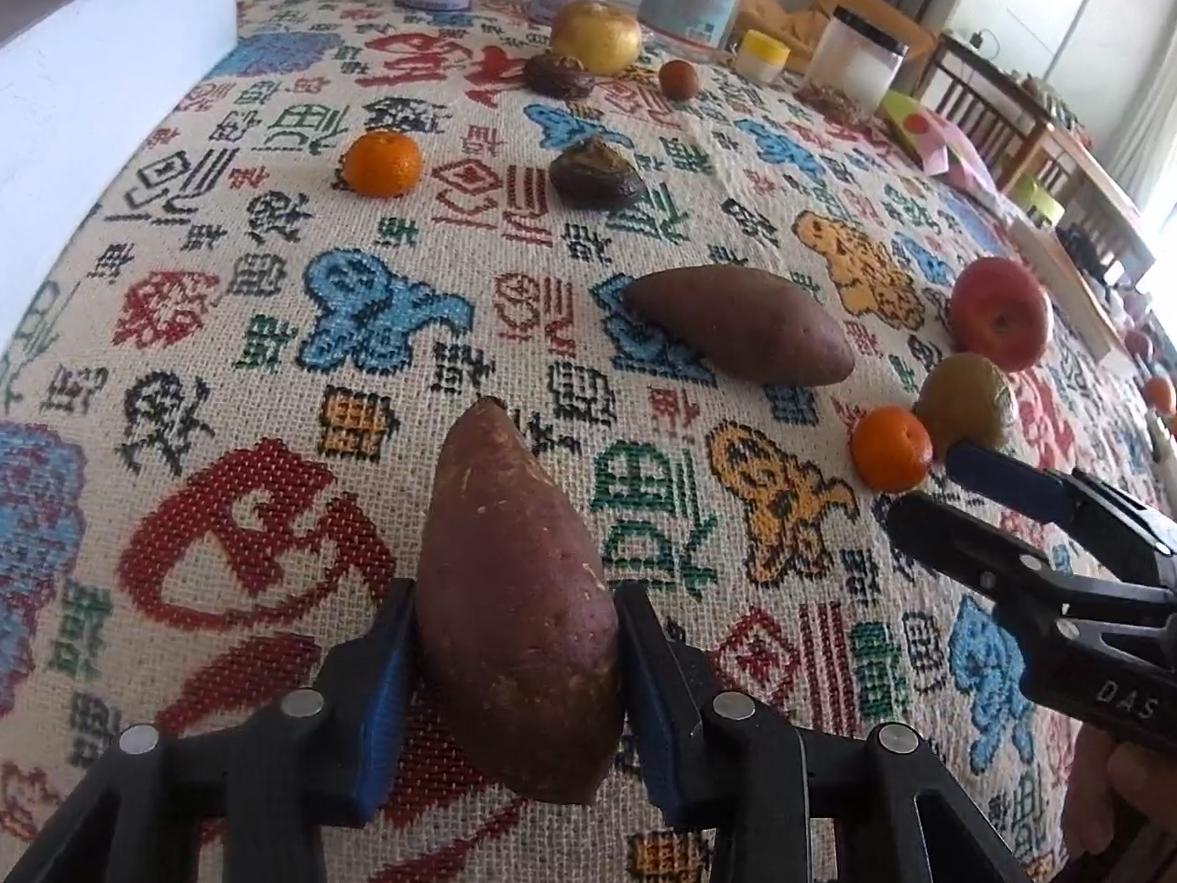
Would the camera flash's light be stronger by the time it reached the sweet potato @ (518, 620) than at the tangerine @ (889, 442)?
Yes.
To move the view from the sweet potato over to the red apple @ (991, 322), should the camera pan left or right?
Right.
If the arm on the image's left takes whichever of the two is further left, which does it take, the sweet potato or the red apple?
The sweet potato.
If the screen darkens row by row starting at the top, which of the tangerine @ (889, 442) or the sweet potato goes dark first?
The tangerine.
